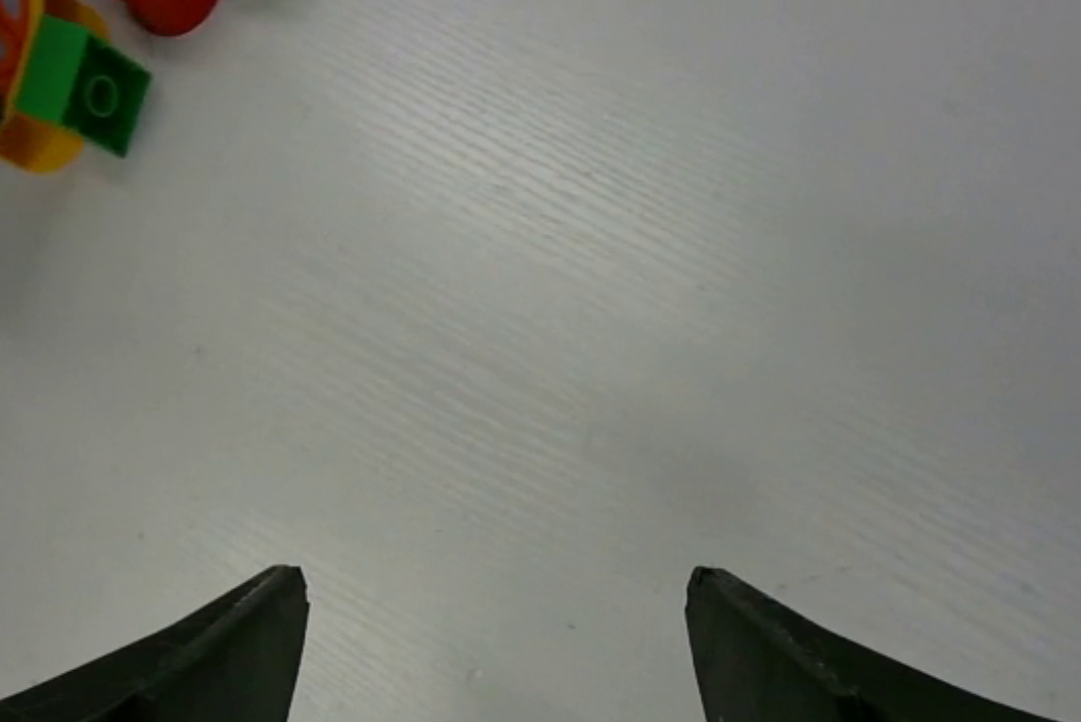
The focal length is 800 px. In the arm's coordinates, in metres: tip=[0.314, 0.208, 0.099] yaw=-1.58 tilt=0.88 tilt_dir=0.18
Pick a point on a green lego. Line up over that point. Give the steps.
Green lego: at (83, 85)
Going straight down, the gripper lands at: (567, 540)
Offset right in the image ≈ -0.151 m
Offset up in the image ≈ 0.147 m
Image right, in the arm's axes = (cos(yaw), sin(yaw)) = (cos(-1.58), sin(-1.58)) = (-0.009, -1.000)
Image up, in the arm's axes = (-sin(yaw), cos(yaw)) = (1.000, -0.009)
Move = offset right × image right + offset up × image up = -0.151 × (-0.009, -1.000) + 0.147 × (1.000, -0.009) = (0.148, 0.150) m
Target = tip + move = (0.314, 0.208) + (0.148, 0.150) = (0.462, 0.358) m
Length of the move = √(0.148² + 0.150²) = 0.211 m
Already lined up (within 0.02 m)? 0.211 ≥ 0.02, so no
